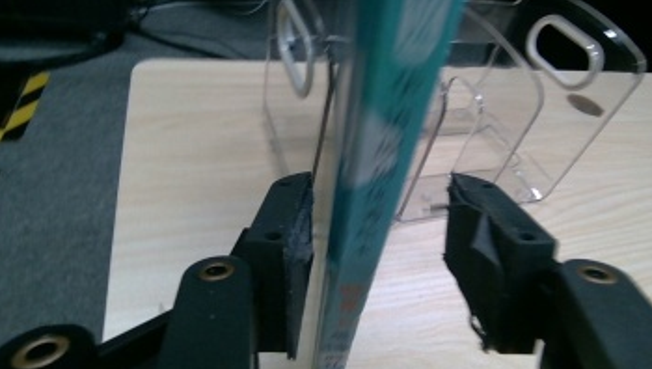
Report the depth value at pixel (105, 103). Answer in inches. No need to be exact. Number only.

52

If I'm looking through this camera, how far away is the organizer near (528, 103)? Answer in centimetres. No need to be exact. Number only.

28

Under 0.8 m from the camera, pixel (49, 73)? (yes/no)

no

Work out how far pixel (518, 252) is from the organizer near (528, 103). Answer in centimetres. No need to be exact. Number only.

24

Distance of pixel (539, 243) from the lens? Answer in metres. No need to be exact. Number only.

0.07

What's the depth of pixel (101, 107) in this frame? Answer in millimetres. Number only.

1294

